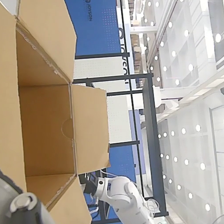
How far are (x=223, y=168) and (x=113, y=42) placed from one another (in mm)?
4106

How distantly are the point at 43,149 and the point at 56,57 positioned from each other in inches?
9.40

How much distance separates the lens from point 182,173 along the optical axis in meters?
6.20

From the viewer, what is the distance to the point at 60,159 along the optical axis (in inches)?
21.07

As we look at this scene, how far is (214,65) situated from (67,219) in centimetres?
567.0

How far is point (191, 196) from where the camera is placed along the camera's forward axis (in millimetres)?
5894

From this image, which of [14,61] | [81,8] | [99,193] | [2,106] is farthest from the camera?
[81,8]

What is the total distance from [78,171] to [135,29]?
6.21 meters

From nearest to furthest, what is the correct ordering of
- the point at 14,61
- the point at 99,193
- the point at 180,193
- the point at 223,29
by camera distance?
the point at 14,61
the point at 99,193
the point at 223,29
the point at 180,193

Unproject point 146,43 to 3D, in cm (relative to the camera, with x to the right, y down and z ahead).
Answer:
(103.9, -202.0, 652.2)

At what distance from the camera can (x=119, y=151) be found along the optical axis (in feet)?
10.65

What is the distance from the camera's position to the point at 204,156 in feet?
18.45

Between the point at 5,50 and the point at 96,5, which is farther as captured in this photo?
the point at 96,5

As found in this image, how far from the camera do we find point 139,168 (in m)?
3.32

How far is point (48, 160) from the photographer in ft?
1.76

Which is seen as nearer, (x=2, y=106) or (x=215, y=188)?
(x=2, y=106)

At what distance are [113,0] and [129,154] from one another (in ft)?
7.89

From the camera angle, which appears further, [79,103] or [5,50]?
[79,103]

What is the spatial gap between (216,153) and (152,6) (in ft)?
14.46

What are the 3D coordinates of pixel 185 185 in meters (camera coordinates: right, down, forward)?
(2.263, 2.281, 6.112)

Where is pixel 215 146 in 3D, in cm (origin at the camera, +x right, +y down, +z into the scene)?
(277.5, 88.9, 528.1)

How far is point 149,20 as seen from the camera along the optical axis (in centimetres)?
624.9

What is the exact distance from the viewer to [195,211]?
5648 mm
